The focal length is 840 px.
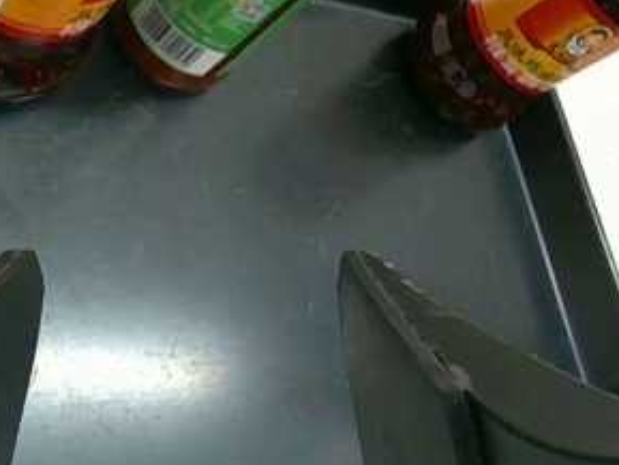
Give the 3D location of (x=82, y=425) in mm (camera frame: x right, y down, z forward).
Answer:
(-69, 58, 250)

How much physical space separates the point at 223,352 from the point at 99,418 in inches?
2.05

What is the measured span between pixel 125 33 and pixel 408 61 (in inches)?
6.30

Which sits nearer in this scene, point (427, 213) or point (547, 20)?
point (547, 20)

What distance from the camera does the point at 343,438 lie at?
1.013 feet

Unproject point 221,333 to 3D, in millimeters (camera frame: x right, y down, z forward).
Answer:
(-31, 35, 292)

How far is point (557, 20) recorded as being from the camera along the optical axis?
13.61 inches

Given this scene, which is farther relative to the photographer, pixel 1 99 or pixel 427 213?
pixel 427 213

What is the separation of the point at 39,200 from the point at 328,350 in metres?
0.121

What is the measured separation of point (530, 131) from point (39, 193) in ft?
0.861

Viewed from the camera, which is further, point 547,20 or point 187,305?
point 547,20

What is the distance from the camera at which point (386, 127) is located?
0.383m

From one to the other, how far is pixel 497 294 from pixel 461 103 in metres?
0.088

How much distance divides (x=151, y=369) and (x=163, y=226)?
0.051 m

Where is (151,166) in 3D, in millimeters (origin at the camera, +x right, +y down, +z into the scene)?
(-57, -24, 297)

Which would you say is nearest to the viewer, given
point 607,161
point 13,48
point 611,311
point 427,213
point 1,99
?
point 13,48

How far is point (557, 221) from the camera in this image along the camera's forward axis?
1.385 ft

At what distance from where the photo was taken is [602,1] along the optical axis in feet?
1.088

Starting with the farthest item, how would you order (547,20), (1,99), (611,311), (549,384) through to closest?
1. (611,311)
2. (547,20)
3. (1,99)
4. (549,384)

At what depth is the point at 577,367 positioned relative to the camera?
40.7 cm

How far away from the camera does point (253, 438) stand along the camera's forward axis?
286 millimetres

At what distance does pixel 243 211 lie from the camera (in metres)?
0.316

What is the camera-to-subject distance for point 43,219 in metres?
0.264
